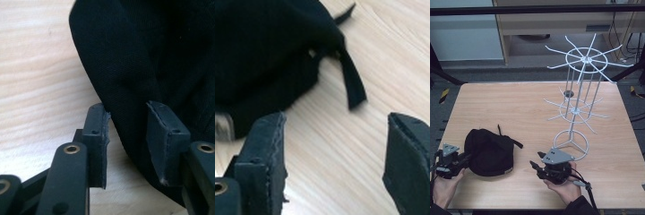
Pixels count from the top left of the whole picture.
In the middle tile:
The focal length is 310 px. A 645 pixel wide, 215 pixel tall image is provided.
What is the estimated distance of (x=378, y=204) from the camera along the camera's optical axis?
0.188 metres

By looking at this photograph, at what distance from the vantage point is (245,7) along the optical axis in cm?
19.9

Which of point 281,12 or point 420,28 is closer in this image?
point 281,12

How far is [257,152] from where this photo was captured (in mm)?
79

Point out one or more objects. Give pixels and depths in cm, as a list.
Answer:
- black cap (229,41): 20.4 cm

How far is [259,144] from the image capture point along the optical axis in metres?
0.084

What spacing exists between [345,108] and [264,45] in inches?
3.19

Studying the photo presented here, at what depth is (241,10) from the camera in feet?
0.653

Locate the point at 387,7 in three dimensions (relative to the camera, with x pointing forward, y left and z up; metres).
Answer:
(0.370, -0.076, 0.118)

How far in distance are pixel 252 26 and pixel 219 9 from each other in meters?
0.024

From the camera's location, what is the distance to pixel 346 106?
0.811ft

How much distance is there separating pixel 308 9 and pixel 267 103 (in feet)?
0.250

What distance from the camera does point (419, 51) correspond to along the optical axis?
309 millimetres

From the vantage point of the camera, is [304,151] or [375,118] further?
[375,118]

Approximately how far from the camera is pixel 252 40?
20.4 centimetres

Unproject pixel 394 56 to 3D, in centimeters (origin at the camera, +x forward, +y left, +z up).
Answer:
(29.9, -6.9, 4.9)

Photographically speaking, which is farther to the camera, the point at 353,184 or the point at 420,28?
the point at 420,28

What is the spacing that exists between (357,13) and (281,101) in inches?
6.81
